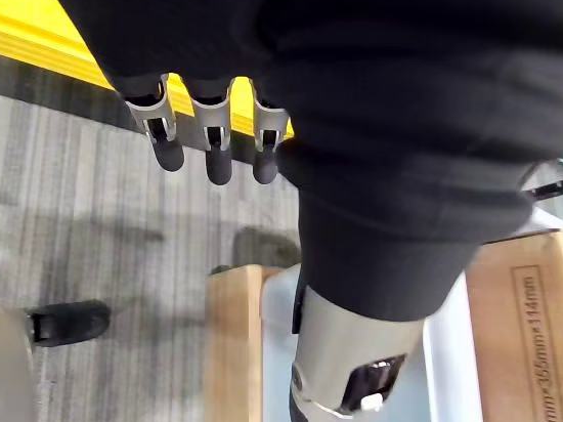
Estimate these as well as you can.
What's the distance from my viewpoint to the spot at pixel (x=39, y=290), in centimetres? 48.5 centimetres.
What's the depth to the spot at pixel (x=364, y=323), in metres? 0.074 metres.
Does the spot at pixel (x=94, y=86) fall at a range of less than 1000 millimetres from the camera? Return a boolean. True
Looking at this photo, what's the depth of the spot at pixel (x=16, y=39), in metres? 0.407 metres.
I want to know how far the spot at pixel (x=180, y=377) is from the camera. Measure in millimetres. 545 millimetres.
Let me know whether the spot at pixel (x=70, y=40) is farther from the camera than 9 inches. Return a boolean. True
